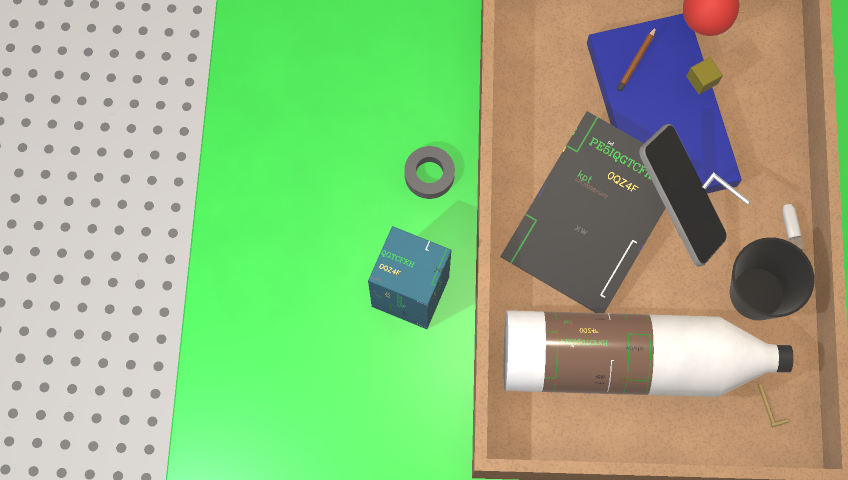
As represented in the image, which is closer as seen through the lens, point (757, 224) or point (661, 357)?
point (661, 357)

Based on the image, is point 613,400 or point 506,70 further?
point 506,70

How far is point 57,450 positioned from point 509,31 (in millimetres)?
1050

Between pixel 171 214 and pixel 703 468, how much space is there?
115.4 centimetres

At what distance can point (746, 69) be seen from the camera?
1709 millimetres

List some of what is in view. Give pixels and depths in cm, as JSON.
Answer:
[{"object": "phone", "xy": [683, 194], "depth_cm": 159.6}, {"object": "hex key", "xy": [726, 186], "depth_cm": 161.1}]

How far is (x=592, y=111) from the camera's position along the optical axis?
1694 mm

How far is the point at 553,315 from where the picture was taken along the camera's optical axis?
1555mm

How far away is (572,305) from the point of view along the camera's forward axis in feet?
5.351

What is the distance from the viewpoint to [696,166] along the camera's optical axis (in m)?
1.648

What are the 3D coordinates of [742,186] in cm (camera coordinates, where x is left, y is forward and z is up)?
(-37.1, 167.0, 6.2)

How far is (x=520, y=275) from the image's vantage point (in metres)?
1.640

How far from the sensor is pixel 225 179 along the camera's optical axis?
1673mm

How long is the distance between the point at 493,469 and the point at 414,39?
0.534 m

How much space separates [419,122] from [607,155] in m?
0.226

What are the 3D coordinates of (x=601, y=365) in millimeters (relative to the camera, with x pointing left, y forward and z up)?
(-189, 1528, -134)

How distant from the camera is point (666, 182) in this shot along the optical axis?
1.579m

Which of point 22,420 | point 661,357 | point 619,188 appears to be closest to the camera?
point 661,357
